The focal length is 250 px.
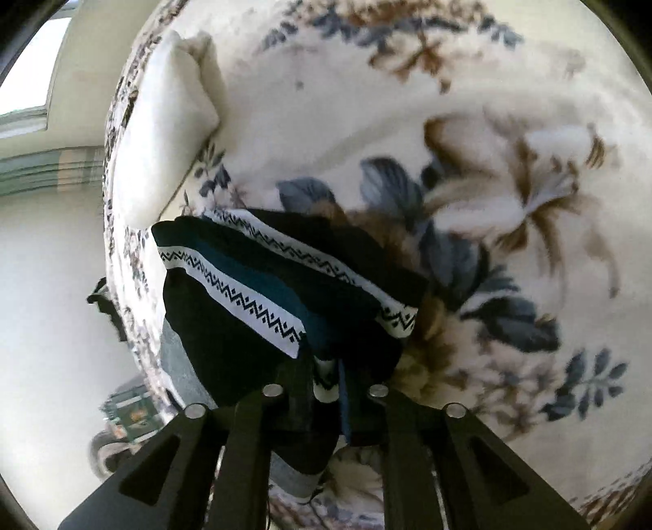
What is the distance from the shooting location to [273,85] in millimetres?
169

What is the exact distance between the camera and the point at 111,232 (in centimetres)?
56.7

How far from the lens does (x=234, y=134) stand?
200mm

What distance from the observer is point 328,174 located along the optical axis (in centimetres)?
16.0

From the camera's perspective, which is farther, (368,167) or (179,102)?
(179,102)

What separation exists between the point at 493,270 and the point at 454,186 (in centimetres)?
5.1

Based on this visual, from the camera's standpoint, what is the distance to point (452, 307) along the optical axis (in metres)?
0.129

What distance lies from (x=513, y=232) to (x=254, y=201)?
19.0cm

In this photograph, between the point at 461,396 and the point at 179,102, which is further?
the point at 179,102

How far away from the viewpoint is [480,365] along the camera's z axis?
124 mm

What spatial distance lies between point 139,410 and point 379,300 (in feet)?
5.365

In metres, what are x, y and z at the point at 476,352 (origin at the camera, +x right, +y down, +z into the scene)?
(0.091, 0.045, 0.124)

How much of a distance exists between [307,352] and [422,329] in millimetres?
75

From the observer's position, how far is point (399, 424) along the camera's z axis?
61 millimetres

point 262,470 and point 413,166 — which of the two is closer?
point 262,470

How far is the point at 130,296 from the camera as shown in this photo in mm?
483

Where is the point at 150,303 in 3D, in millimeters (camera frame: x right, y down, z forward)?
(-319, 49, 380)

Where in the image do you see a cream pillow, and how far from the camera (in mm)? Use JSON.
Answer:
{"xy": [163, 135], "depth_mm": 210}

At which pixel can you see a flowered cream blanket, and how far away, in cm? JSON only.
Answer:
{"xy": [448, 122], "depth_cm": 11.3}

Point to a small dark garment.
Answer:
(285, 294)
